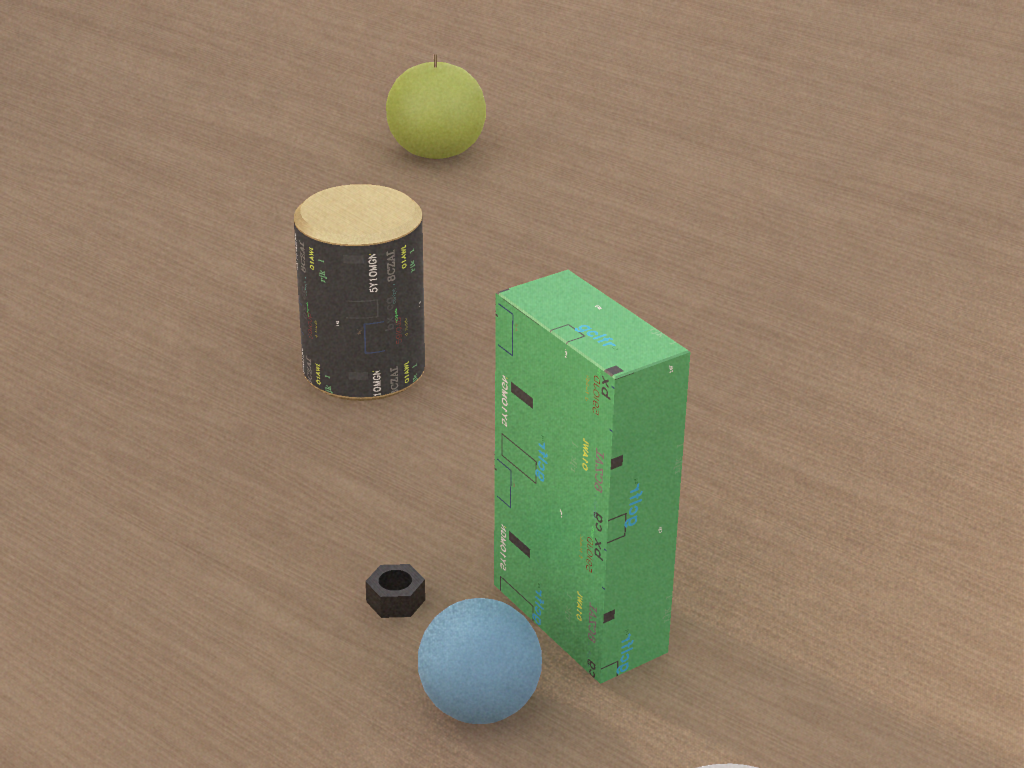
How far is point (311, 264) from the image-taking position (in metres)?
1.002

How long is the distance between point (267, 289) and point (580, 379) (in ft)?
1.447

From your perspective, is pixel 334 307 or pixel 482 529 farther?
pixel 334 307

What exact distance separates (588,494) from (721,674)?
4.79 inches

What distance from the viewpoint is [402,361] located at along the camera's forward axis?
1.036 metres

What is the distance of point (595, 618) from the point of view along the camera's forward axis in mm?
817

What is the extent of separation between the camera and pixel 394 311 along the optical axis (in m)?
1.014

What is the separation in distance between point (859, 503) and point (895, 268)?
11.13 inches

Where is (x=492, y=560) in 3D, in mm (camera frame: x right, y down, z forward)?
(-10, 92, 913)

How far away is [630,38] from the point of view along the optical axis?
1.557 m

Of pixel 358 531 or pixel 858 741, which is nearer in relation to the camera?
pixel 858 741

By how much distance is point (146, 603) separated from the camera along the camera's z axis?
2.887 ft

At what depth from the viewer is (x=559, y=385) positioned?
782 mm

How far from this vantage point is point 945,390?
41.72 inches

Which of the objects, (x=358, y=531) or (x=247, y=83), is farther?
(x=247, y=83)

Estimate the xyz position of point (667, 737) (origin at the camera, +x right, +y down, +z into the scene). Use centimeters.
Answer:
(7.1, 16.1, 80.2)

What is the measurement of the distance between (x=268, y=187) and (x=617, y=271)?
280mm
